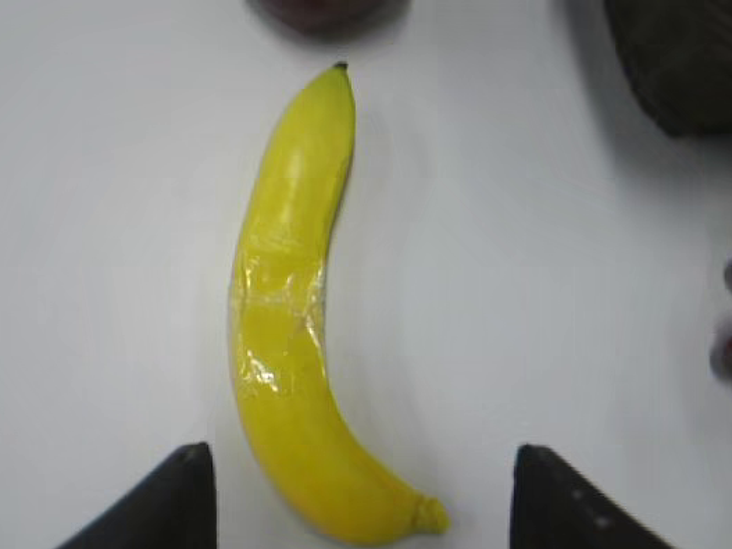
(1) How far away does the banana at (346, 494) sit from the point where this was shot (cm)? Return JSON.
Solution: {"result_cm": 22.9}
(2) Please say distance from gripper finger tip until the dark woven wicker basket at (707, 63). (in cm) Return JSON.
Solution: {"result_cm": 18.9}
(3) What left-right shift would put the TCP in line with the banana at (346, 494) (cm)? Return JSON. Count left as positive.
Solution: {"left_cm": 0.5}
